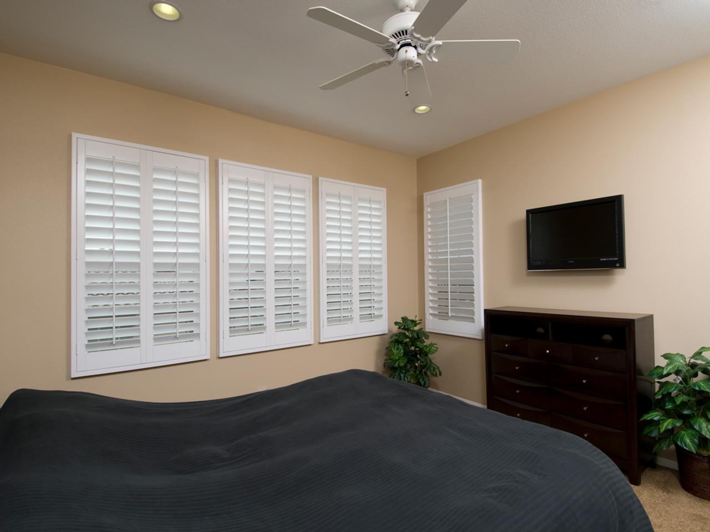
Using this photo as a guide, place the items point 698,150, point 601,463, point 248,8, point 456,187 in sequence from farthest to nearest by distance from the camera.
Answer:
point 456,187
point 698,150
point 248,8
point 601,463

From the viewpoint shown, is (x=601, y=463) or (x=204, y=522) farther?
(x=601, y=463)

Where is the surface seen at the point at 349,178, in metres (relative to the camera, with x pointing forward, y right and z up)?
(4.04, -0.06, 0.94)

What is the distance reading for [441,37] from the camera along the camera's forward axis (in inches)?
90.4

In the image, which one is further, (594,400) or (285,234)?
(285,234)

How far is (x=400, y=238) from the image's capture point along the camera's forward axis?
14.5 feet

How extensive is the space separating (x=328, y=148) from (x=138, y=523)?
348cm

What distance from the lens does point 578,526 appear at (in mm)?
1096

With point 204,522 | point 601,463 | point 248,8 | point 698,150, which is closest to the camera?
point 204,522

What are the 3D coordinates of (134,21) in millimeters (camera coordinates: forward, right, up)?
(2092, -1221, 1353)

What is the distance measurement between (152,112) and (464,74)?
91.9 inches

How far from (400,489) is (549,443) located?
652 mm

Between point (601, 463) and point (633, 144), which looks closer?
point (601, 463)

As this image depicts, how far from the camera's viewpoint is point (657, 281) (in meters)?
2.69

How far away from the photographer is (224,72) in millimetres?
2621

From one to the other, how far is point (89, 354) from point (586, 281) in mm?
3755

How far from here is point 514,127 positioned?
3.58 metres

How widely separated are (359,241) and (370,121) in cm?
121

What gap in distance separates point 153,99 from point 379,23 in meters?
1.84

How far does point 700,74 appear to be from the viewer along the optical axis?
8.20ft

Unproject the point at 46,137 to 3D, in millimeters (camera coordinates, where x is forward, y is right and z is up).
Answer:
(2494, -2035, 848)

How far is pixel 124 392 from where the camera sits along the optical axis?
106 inches

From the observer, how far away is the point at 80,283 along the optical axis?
8.35ft
